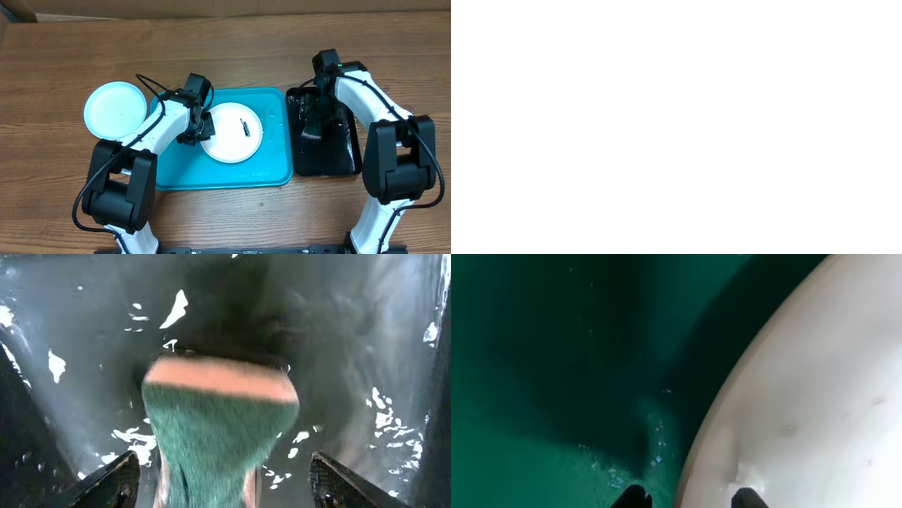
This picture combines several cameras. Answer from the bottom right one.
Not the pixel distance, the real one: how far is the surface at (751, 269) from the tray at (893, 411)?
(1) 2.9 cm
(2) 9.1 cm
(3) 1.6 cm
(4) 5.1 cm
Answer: 4
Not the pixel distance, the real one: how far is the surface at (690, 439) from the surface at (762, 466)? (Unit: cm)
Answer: 1.9 cm
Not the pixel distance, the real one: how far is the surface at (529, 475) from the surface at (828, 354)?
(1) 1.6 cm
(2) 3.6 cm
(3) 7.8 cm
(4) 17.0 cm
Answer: 3
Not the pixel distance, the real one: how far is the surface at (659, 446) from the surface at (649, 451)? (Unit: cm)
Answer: 0.3 cm
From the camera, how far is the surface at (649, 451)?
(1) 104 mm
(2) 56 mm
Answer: 1
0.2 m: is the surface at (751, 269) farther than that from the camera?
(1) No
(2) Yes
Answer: 1
